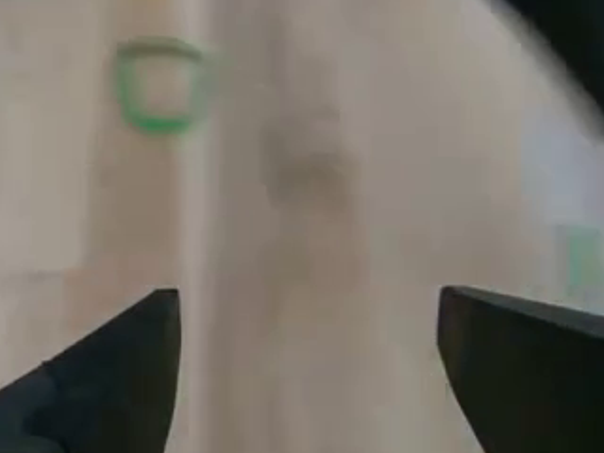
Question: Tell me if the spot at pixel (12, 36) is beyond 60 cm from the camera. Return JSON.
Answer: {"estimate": false}

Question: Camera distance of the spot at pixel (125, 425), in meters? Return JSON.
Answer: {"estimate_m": 0.08}

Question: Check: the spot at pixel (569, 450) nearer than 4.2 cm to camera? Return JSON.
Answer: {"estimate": false}

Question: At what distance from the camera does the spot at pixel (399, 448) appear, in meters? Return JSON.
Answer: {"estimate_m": 0.25}

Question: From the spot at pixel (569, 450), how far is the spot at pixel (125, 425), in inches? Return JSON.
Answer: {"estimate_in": 2}

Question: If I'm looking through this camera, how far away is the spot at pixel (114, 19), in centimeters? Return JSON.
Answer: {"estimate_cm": 34}

